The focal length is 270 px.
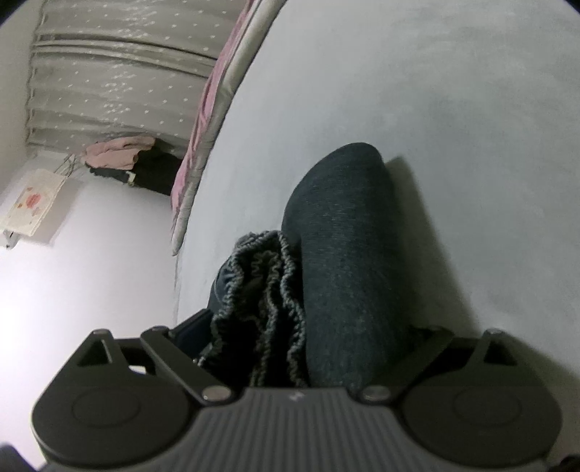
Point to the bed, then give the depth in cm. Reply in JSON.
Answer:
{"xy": [435, 109], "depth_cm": 12.1}

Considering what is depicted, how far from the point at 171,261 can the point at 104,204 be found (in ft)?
3.069

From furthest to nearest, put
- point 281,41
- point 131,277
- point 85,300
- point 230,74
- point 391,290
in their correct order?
point 131,277 > point 85,300 > point 230,74 > point 281,41 > point 391,290

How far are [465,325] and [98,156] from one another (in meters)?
2.884

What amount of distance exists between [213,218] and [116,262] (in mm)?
1723

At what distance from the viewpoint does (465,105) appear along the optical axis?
0.103 m

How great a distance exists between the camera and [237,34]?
0.711 m

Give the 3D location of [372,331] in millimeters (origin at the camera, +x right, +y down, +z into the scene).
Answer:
(26, 27, 85)

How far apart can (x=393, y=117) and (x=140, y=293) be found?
2071 millimetres

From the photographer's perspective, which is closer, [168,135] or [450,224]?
[450,224]

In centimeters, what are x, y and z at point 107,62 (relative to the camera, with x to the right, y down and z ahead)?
(-165.1, -165.5, 148.7)

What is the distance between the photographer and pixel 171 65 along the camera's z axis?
1.710m

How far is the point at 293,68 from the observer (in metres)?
0.340

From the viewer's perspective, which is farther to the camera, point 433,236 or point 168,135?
point 168,135

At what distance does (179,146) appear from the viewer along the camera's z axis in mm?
2349

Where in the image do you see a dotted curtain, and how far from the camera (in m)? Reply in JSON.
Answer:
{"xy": [120, 73], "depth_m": 1.610}

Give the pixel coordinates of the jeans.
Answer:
(344, 254)

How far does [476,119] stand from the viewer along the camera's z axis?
0.320 feet

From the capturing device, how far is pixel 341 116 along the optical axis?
0.205 metres

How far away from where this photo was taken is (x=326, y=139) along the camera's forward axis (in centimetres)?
22.1
